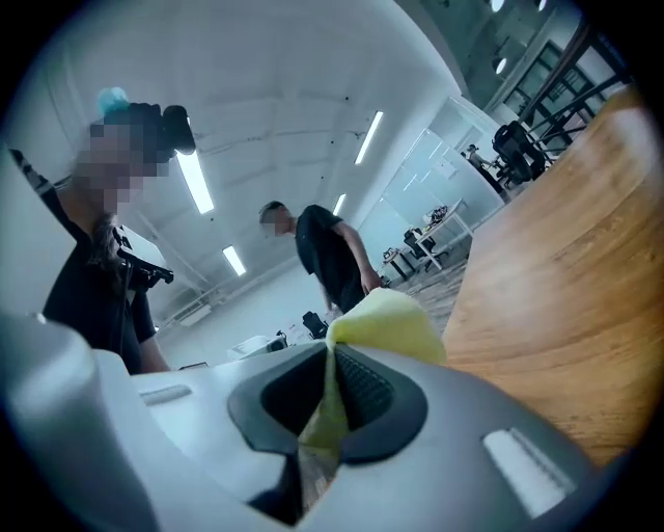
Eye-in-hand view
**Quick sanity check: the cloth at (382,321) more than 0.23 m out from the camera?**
No.

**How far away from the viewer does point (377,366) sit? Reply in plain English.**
The depth of point (377,366) is 0.08 m.

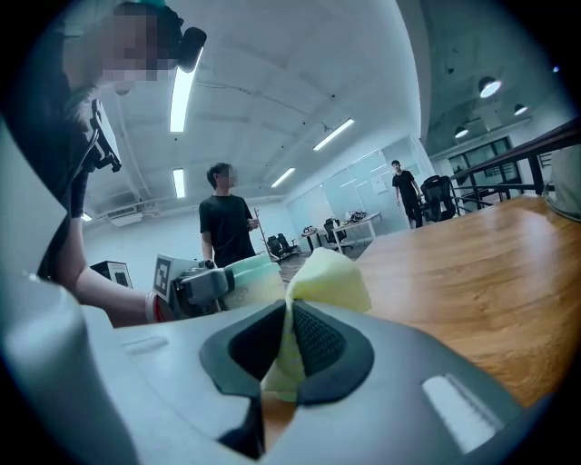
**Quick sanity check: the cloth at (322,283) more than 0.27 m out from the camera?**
No.

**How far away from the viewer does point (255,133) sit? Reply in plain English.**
The depth of point (255,133) is 3.10 m.

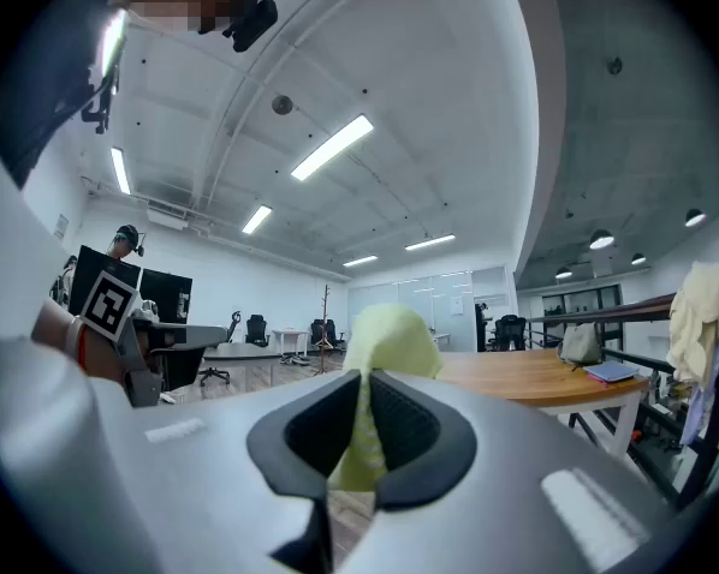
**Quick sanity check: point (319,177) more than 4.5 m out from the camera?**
No.

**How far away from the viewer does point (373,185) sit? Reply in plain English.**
The depth of point (373,185) is 3.47 m.

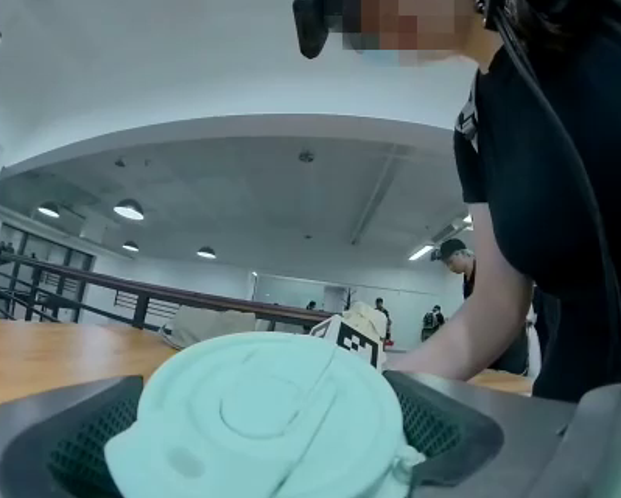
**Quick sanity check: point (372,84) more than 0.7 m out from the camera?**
Yes.

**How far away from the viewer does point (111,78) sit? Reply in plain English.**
The depth of point (111,78) is 1.73 m.

